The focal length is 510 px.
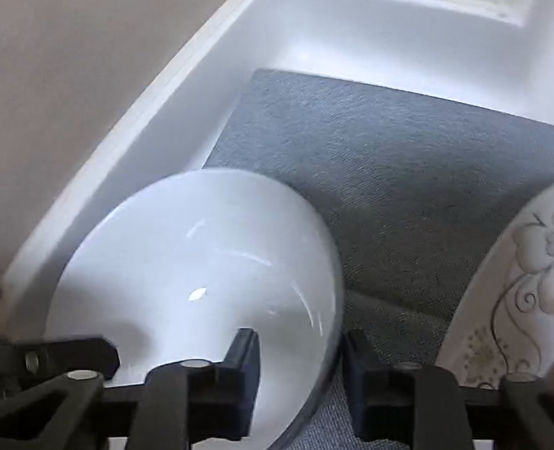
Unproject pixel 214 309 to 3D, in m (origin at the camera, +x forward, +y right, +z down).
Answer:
(0.187, -0.023, 0.031)

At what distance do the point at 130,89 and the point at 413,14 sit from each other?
5.57 inches

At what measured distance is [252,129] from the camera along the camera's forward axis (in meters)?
0.26

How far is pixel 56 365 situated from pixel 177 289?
0.175 ft

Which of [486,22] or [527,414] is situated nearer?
[527,414]

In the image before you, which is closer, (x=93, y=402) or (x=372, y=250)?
(x=93, y=402)

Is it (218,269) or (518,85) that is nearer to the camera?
(218,269)

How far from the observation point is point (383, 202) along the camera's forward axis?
22.5 cm

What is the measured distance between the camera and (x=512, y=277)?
0.530 feet

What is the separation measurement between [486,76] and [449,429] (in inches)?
8.16

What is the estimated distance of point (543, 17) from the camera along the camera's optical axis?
0.23 meters

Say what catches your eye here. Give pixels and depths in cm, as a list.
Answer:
- grey mat [389,170]: 23.0 cm
- plain white bowl [194,253]: 18.8 cm

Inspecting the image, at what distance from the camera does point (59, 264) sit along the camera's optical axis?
228mm

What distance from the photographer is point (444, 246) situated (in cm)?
20.7

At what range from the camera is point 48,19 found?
7.45 inches

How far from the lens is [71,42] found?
0.20 metres

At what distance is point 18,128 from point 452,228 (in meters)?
0.19

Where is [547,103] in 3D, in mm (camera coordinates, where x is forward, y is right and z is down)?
(229, 134, -60)
